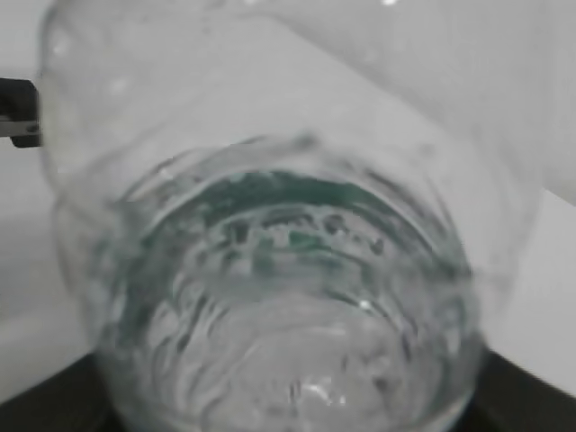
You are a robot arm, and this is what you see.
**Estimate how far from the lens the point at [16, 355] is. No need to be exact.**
about 19 centimeters

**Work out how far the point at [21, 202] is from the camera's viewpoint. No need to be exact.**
about 27 centimeters

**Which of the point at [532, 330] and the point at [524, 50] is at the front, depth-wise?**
the point at [532, 330]

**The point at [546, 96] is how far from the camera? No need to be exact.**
about 37 centimeters

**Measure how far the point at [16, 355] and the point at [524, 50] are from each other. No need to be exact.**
about 41 centimeters

